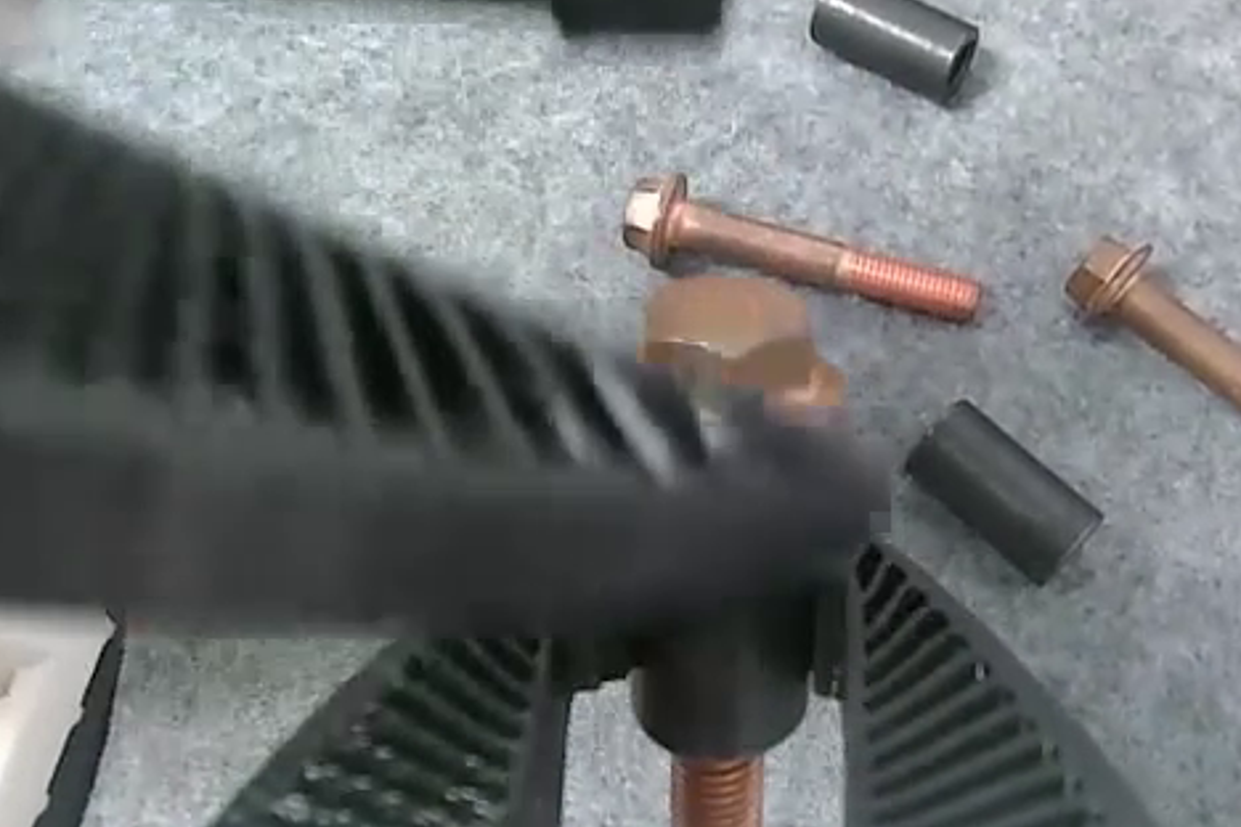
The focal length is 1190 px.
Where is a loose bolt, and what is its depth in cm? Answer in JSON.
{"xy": [804, 258], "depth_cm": 24.5}
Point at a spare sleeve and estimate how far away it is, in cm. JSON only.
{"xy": [1003, 489], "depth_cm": 21.8}
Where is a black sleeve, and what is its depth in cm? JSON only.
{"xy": [727, 693], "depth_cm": 11.7}
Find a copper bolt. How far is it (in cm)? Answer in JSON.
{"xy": [738, 351], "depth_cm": 9.3}
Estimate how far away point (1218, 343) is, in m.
0.233
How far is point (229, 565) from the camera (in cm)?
7.5
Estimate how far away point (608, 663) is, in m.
0.116
